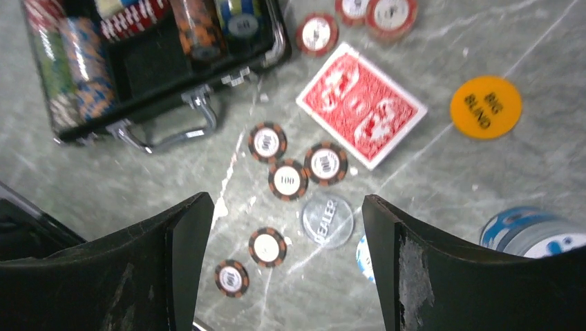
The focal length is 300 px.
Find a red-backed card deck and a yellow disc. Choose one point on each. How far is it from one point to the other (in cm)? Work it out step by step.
Red-backed card deck: pixel (356, 103), depth ≈ 24.8 cm
Yellow disc: pixel (487, 103), depth ≈ 23.1 cm
Difference in the image plane ≈ 9.8 cm
Depth difference = 24.8 - 23.1 = 1.7 cm
Straight-line distance = √(difference in the image plane² + depth difference²) = √(9.8² + 1.7²) = 9.9 cm
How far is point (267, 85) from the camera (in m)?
0.293
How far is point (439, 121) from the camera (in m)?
0.245
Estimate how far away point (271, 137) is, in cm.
29.2
